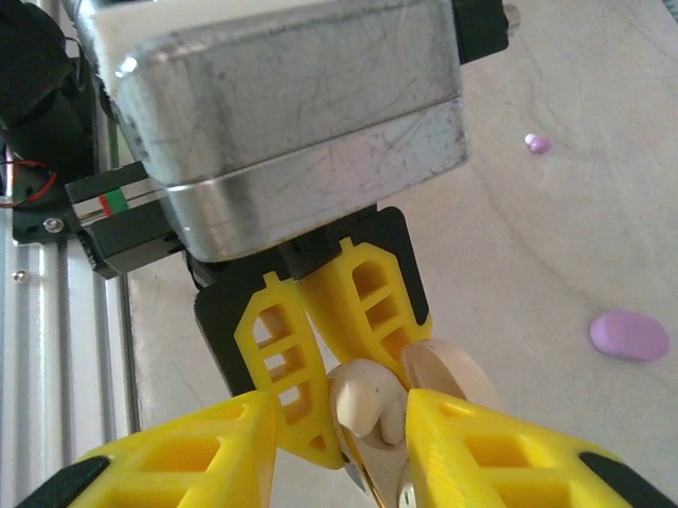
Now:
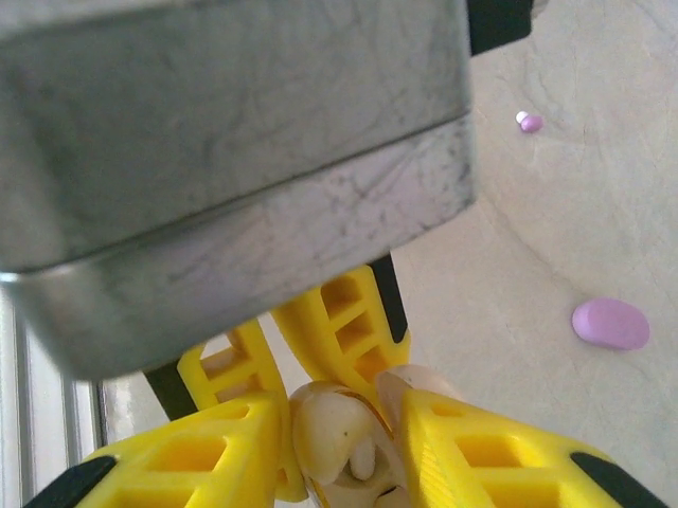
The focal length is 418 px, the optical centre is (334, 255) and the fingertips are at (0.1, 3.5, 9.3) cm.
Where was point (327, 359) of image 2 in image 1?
[359, 335]
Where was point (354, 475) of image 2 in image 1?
[384, 439]
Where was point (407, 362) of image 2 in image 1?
[429, 337]
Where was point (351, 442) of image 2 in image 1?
[382, 399]
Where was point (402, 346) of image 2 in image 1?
[424, 328]
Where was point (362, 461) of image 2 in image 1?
[392, 424]
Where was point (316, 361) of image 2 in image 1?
[346, 344]
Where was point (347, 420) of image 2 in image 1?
[378, 379]
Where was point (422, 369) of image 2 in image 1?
[444, 342]
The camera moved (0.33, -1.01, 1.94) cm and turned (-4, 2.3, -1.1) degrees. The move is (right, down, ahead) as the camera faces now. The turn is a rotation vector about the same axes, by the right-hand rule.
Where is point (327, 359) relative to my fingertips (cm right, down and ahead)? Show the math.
In image 1: (359, 335)
Lens distortion: small
Without the rotation = (359, 335) rotated by (4, -2.3, 1.1) degrees = (341, 305)
Parallax in y = 305 − 359 = -54 px
Pixels from centre = 305 − 255 = 50 px
Depth = (focal length × move down − pixels from centre × move ahead) ÷ parallax = (418 × (-1.01) − 50 × 1.94) ÷ (-54) = (-422.18 − 97) ÷ (-54) = -519.18 ÷ (-54) = 9.6 cm
Right of the camera = (x − centre x) × depth ÷ focal length = (327 − 334) × 9.6 ÷ 418 = -0.2 cm
Down from the camera = (y − centre y) × depth ÷ focal length = (359 − 255) × 9.6 ÷ 418 = 2.4 cm
Offset = (right, down, depth) − fingertips = (-0.2, 2.4, 9.6) − (0.1, 3.5, 9.3) = (-0.3, -1.1, 0.3) cm
Between the fingers? maybe
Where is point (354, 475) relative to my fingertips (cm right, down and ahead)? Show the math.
In image 1: (384, 439)
Lens distortion: small
Without the rotation = (384, 439) rotated by (4, -2.3, 1.1) degrees = (363, 405)
Parallax in y = 405 − 475 = -70 px
Pixels from centre = 405 − 255 = 150 px
Depth = (focal length × move down − pixels from centre × move ahead) ÷ parallax = (418 × (-1.01) − 150 × 1.94) ÷ (-70) = (-422.18 − 291) ÷ (-70) = -713.18 ÷ (-70) = 10.2 cm
Right of the camera = (x − centre x) × depth ÷ focal length = (354 − 334) × 10.2 ÷ 418 = 0.5 cm
Down from the camera = (y − centre y) × depth ÷ focal length = (475 − 255) × 10.2 ÷ 418 = 5.4 cm
Offset = (right, down, depth) − fingertips = (0.5, 5.4, 10.2) − (0.1, 3.5, 9.3) = (0.4, 1.9, 0.9) cm
Between the fingers? no
